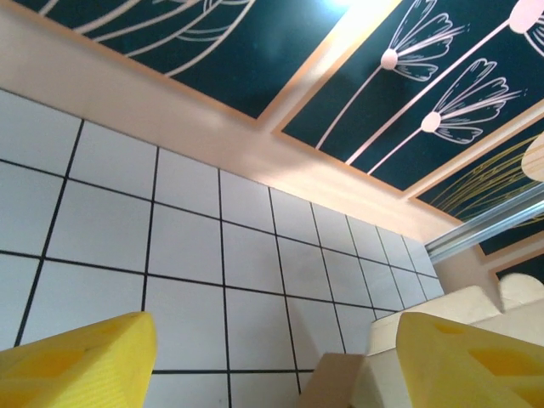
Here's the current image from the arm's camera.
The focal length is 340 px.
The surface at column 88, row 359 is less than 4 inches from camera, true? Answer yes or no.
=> Yes.
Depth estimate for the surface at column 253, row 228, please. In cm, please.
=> Roughly 51.7 centimetres.
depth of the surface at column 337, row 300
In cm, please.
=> Roughly 54.3 centimetres.
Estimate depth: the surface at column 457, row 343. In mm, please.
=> Roughly 71 millimetres.
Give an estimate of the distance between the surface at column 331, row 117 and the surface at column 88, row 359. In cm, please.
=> Roughly 46.3 centimetres.
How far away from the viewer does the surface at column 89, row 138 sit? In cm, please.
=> Roughly 42.3 centimetres.
